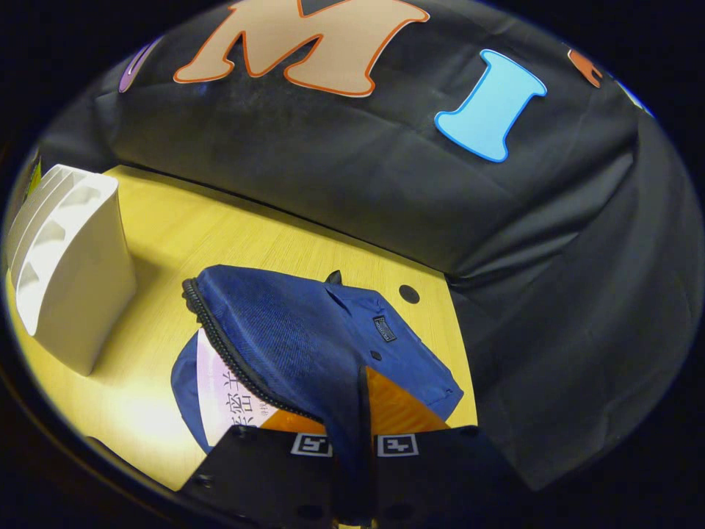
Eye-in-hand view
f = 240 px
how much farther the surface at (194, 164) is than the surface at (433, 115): 10.3 cm
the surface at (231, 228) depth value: 43.3 cm
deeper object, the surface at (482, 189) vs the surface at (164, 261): The surface at (482, 189)
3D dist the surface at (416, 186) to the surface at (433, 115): 16.1 cm
